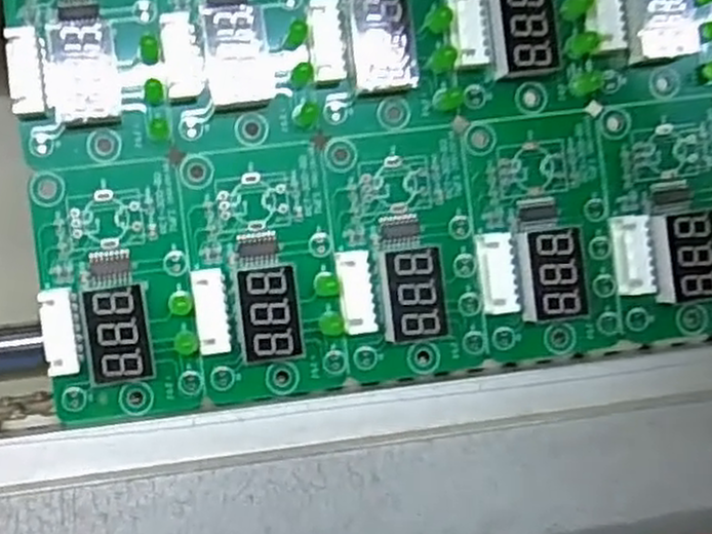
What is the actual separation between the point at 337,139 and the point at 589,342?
0.281 feet

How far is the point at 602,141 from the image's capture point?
0.22m

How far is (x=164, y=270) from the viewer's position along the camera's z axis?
19.2 centimetres

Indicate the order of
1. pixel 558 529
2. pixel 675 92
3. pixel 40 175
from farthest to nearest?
1. pixel 675 92
2. pixel 558 529
3. pixel 40 175

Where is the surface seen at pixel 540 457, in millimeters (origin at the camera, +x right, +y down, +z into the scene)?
(44, 46, 203)

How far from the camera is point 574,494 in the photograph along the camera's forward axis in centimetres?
20.5

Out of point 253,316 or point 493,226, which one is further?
point 493,226

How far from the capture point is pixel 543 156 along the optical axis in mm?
216

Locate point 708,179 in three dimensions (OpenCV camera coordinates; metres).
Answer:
(0.092, -0.023, 0.227)

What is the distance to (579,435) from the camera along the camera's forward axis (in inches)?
8.04

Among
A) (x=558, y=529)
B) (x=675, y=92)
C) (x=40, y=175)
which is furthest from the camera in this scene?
(x=675, y=92)

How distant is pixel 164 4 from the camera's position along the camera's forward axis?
0.19 metres

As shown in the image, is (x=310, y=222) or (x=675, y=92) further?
(x=675, y=92)

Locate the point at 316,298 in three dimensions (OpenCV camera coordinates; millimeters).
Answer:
(-11, 8, 202)

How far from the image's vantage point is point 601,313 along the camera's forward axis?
0.22m

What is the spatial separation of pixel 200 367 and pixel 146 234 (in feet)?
0.12

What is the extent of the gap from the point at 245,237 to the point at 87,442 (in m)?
0.06

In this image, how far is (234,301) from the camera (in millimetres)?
191

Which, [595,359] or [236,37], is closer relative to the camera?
[236,37]

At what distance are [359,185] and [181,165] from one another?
0.04 meters

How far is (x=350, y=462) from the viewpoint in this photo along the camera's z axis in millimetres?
193

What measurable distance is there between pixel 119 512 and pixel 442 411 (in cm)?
8.2

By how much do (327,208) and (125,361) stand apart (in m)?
0.06
